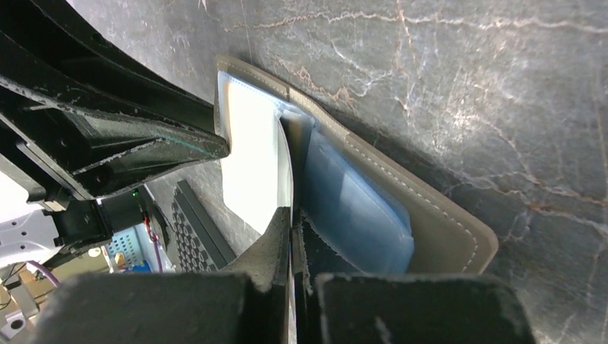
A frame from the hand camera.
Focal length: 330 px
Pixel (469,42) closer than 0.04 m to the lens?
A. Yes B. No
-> B
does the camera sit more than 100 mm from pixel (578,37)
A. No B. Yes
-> A
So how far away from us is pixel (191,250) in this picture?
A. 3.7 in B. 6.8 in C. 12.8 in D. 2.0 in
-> C
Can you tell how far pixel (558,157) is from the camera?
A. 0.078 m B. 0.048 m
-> A
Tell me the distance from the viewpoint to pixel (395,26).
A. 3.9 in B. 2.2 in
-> A
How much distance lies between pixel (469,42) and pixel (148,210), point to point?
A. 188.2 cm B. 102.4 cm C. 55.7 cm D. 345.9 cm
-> C
